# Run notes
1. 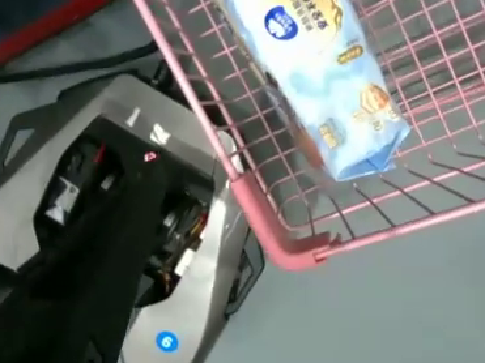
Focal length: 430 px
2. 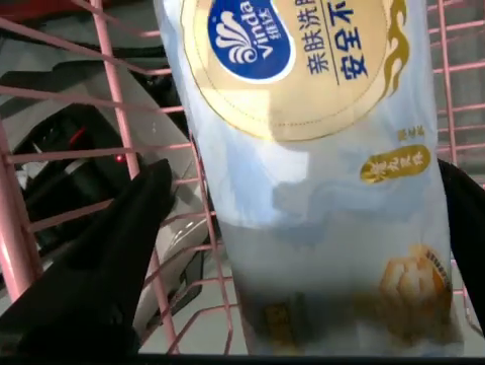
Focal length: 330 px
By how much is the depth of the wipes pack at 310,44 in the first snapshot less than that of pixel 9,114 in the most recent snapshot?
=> 15.2 in
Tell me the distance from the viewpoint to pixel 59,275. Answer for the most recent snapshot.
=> 3.4 in
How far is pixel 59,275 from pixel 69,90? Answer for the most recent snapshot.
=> 25.1 in
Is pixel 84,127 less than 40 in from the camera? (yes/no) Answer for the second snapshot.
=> Yes
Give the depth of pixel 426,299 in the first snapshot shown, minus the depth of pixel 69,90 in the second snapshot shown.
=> 14.6 in
